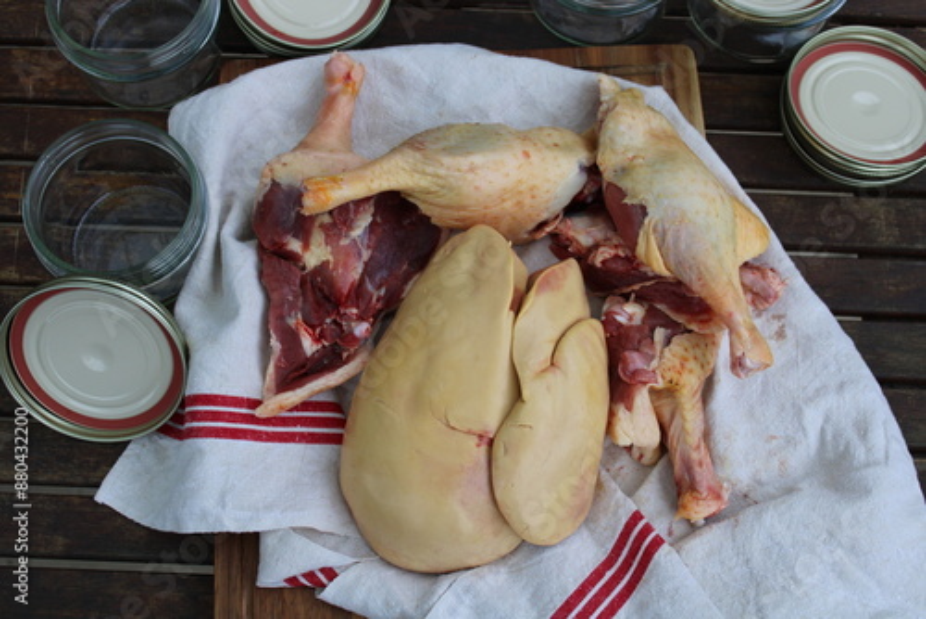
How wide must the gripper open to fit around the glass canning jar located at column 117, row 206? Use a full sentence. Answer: A gripper closing on the glass canning jar located at column 117, row 206 needs an opening of about 10.8 cm.
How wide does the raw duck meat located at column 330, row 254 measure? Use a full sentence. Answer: To fit around the raw duck meat located at column 330, row 254, the fingers should spread 9.1 cm.
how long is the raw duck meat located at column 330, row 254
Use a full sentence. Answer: Along its longest axis, the raw duck meat located at column 330, row 254 measures 18.9 cm.
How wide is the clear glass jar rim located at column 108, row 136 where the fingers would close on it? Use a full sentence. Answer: From the image, the width of the clear glass jar rim located at column 108, row 136 is estimated at 10.4 cm.
